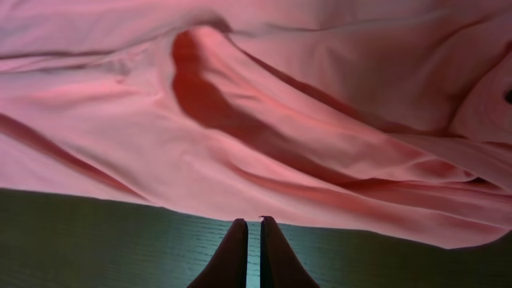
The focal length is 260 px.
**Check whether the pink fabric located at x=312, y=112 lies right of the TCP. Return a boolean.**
true

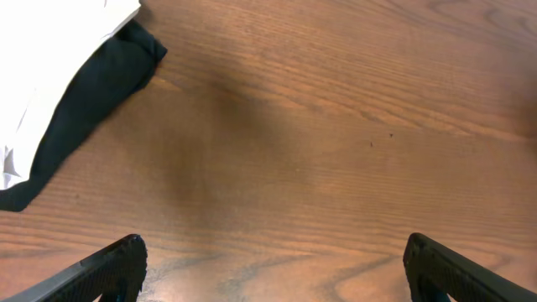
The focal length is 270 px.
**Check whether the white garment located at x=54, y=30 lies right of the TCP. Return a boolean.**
false

